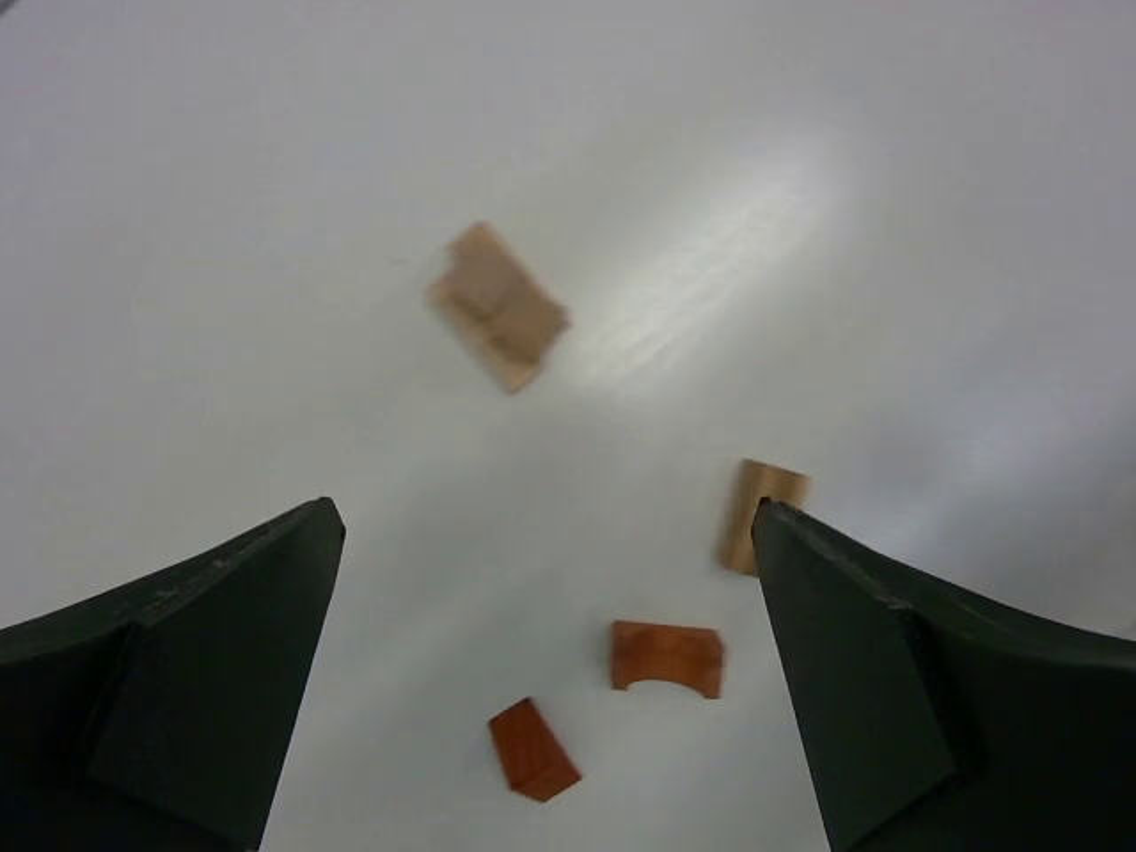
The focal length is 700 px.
> Check the length of the reddish-brown block seen at [538, 767]. Answer in a sentence.
In the real world, the longest dimension of the reddish-brown block seen at [538, 767] is about 0.056 meters.
> Quick check: width of the reddish-brown block seen at [538, 767]? Answer in a sentence.
The breadth of the reddish-brown block seen at [538, 767] is about 0.032 meters.
> Can you tell how far the reddish-brown block seen at [538, 767] is from the camera? Answer in a sentence.
In camera coordinates, the reddish-brown block seen at [538, 767] has a depth of 0.380 meters.
